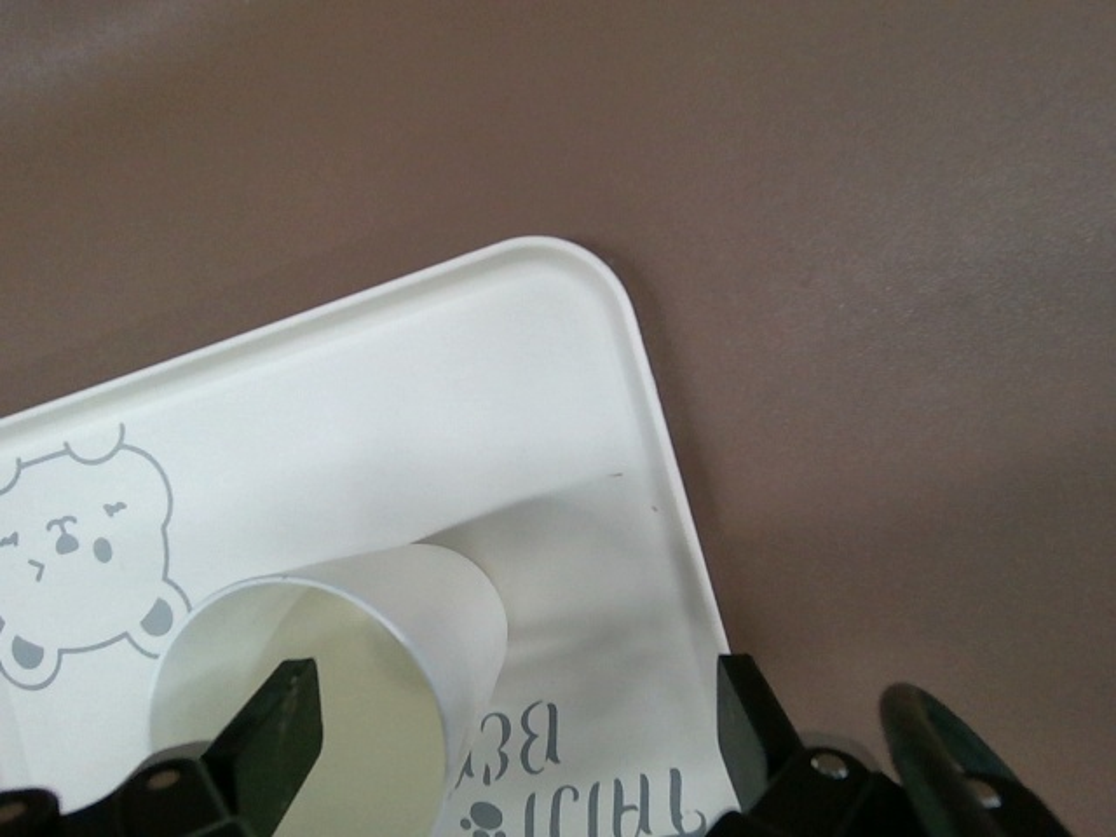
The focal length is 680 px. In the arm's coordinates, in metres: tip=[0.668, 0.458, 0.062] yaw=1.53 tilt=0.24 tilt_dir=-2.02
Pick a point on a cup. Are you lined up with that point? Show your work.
Cup: pixel (401, 626)
Going straight down, the gripper lands at: (568, 598)
Gap right in the picture ≈ -0.022 m
Gap up in the picture ≈ 0.014 m (measured parallel to the ground, though from here the point appears below the landing spot)
Picture right, in the arm's axes = (cos(yaw), sin(yaw)) = (cos(1.53), sin(1.53)) = (0.041, 0.999)
Picture up, in the arm's axes = (-sin(yaw), cos(yaw)) = (-0.999, 0.041)
Move = gap right × picture right + gap up × picture up = -0.022 × (0.041, 0.999) + 0.014 × (-0.999, 0.041) = (-0.015, -0.021) m
New position = tip + move = (0.668, 0.458) + (-0.015, -0.021) = (0.653, 0.437) m
Distance to move = √((-0.015)² + (-0.021)²) = 0.026 m
Lined up (within 0.02 m)? 0.026 ≥ 0.02, so no
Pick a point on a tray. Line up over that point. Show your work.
Tray: pixel (466, 405)
Going straight down, the gripper lands at: (568, 598)
Gap right in the picture ≈ -0.035 m
Gap up in the picture ≈ 0.064 m
Picture right, in the arm's axes = (cos(yaw), sin(yaw)) = (cos(1.53), sin(1.53)) = (0.041, 0.999)
Picture up, in the arm's axes = (-sin(yaw), cos(yaw)) = (-0.999, 0.041)
Move = gap right × picture right + gap up × picture up = -0.035 × (0.041, 0.999) + 0.064 × (-0.999, 0.041) = (-0.065, -0.032) m
New position = tip + move = (0.668, 0.458) + (-0.065, -0.032) = (0.603, 0.426) m
Distance to move = √((-0.065)² + (-0.032)²) = 0.072 m
Lined up before moving (within 0.02 m)? 0.072 ≥ 0.02, so no
